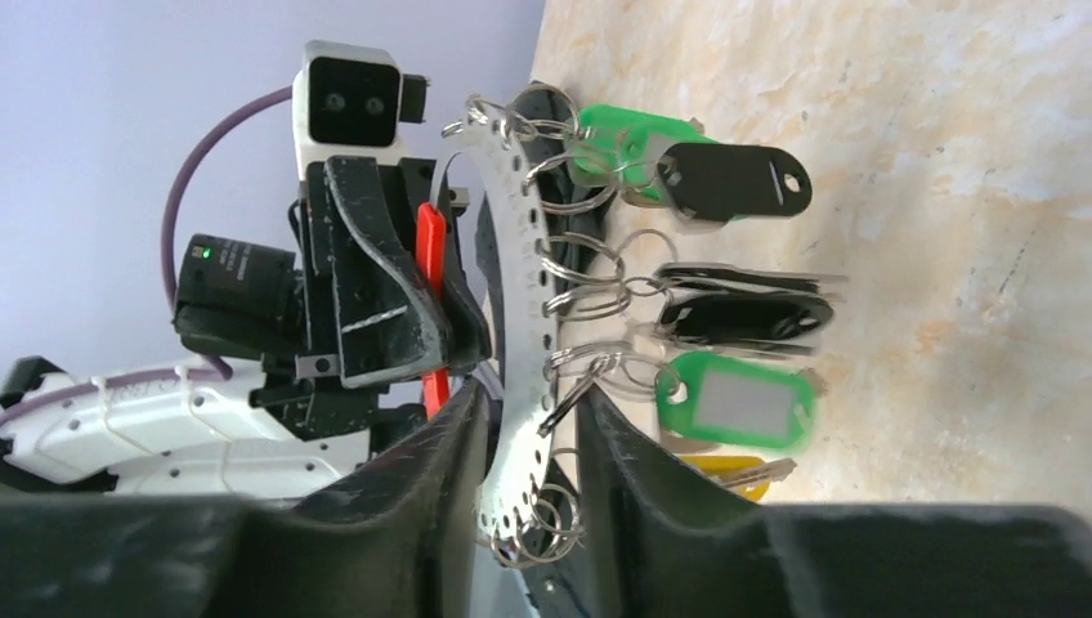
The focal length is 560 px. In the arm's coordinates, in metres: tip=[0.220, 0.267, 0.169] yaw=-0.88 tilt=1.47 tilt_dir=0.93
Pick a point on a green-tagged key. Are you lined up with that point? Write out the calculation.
Green-tagged key: pixel (744, 402)
Spot straight below the gripper: (531, 389)
Gap right in the image ≈ 0.022 m
Gap up in the image ≈ -0.004 m
Image right, in the arm's axes = (cos(yaw), sin(yaw)) = (cos(-0.88), sin(-0.88)) = (0.637, -0.771)
Image up, in the arm's axes = (-sin(yaw), cos(yaw)) = (0.771, 0.637)
Move = gap right × image right + gap up × image up = 0.022 × (0.637, -0.771) + (-0.004) × (0.771, 0.637) = (0.011, -0.020) m
Goal = tip + move = (0.220, 0.267) + (0.011, -0.020) = (0.231, 0.247) m
Length of the move = √(0.011² + (-0.020)²) = 0.023 m
Lined up (within 0.02 m)? 0.023 ≥ 0.02, so no
